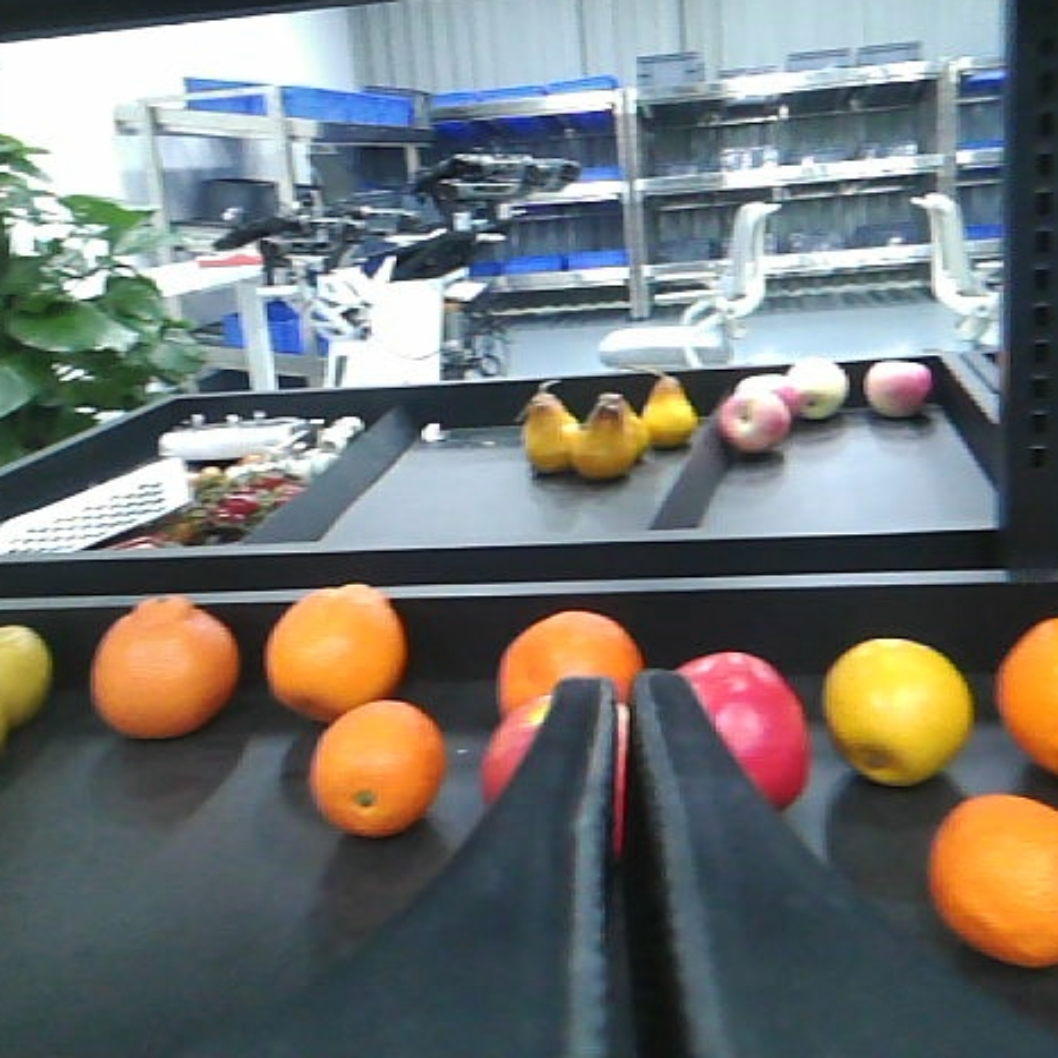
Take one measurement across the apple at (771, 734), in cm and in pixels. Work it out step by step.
Real size ≈ 8.5 cm
Endpoints: (717, 653), (805, 785)
Size in the image = √((805 - 717)² + (785 - 653)²) = 159 px
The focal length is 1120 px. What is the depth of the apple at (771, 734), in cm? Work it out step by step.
Distance from the camera = focal length × real size / size in the image = 1120 × 8.5 / 159 = 59.9 cm
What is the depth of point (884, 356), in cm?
153.9
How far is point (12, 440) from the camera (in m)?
2.329
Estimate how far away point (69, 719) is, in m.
0.836
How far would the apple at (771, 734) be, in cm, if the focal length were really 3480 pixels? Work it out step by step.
Distance from the camera = focal length × real size / size in the image = 3480 × 8.5 / 159 = 186.0 cm
